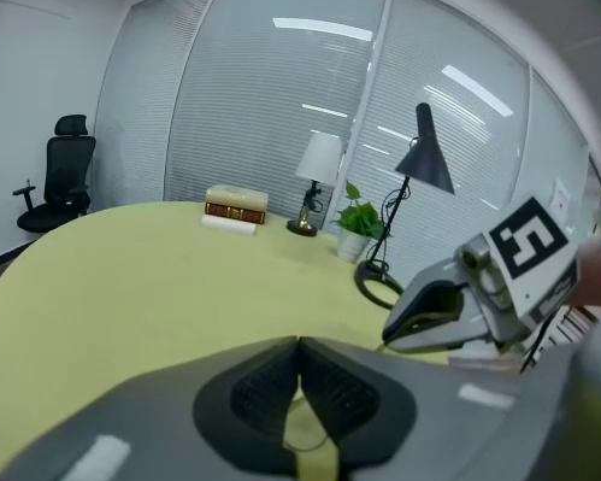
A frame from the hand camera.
Prompt: Along the viewing direction, how far away is the book at (236,204)? Answer in meters. Just the number.
Response: 0.624

Prompt: How far is it from the spot at pixel (160,262) over to the book at (236,204)? Answer in meters. Just the number.
Response: 0.371

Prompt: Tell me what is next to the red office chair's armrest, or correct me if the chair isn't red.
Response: The office chair is black, not red.

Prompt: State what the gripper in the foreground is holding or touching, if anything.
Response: It seems to be holding a thin, yellowish cord or loop between its black fingertips.

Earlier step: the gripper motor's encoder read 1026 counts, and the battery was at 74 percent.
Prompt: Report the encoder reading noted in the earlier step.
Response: The encoder read 1026 counts.

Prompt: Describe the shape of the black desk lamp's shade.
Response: Like a cone

Prompt: How far does the spot at pixel (375,176) lie from the point of view of this shot? Answer in meters. Just the number.
Response: 0.863

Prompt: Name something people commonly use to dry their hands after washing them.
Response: A towel

Prompt: Which is closest to the camera between the spot at pixel (271,123) and the spot at pixel (182,232)?
Response: spot at pixel (182,232)

